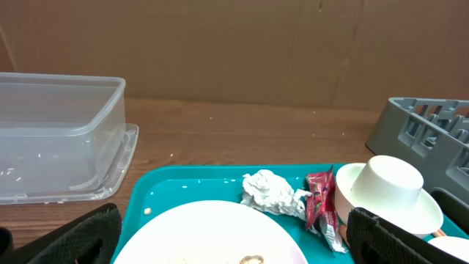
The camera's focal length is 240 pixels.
tcp to the paper ball near (271, 192) along the approach axis, how far
Use cm. Return JSON.
=> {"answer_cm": 16.7}
In the left-right direction, how far is the paper ball near (271, 192) from the fingers in cm? Return JSON. Count right as positive.
=> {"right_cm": 4.6}
